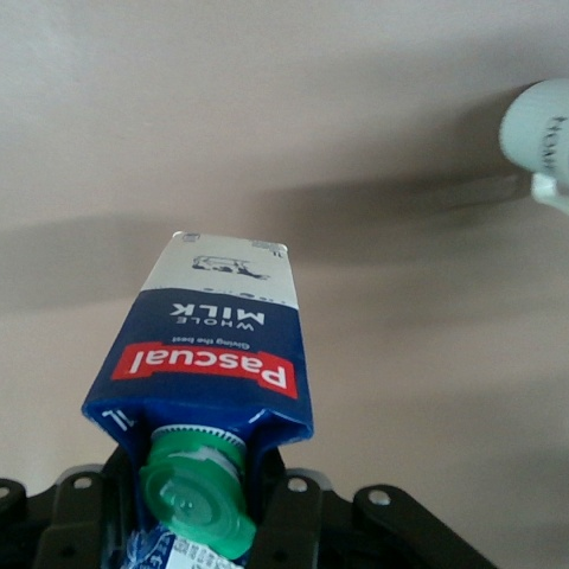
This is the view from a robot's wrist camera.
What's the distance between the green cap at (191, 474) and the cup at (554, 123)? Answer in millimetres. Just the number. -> 390
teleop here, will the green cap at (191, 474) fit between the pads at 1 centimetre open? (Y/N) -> N.
